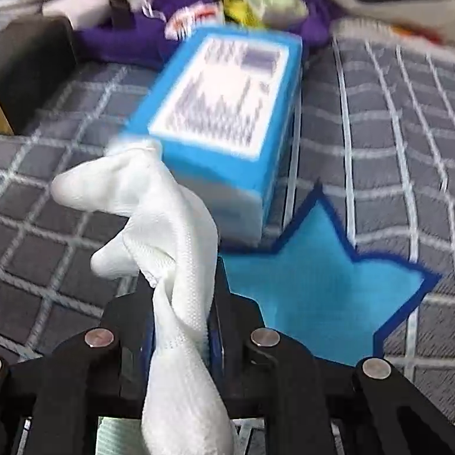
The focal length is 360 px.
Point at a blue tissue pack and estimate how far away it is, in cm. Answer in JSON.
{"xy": [218, 108], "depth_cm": 21.2}
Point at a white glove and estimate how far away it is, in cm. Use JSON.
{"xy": [166, 241], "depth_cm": 11.2}
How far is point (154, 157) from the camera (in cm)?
13.8
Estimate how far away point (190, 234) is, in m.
0.11
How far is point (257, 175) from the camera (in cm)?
18.2
